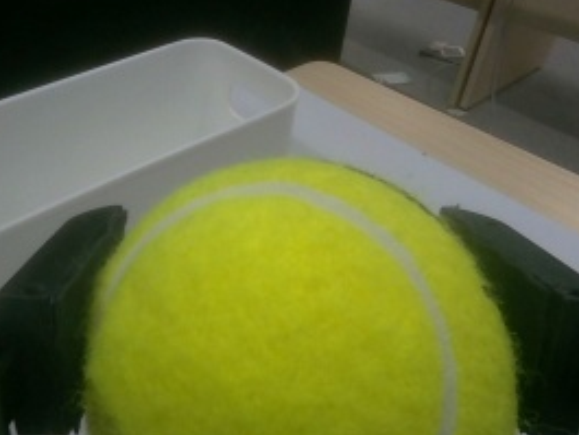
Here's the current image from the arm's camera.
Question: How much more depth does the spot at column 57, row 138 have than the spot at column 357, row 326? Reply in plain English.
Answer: Seen from the camera, the spot at column 57, row 138 lies further off than the spot at column 357, row 326 by about 20.1 cm.

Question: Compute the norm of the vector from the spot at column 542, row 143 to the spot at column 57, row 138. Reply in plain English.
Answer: A straight line from the spot at column 542, row 143 to the spot at column 57, row 138 would be 170.1 cm long.

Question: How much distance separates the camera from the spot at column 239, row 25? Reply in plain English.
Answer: The image puts the spot at column 239, row 25 at a depth of 125.2 cm.

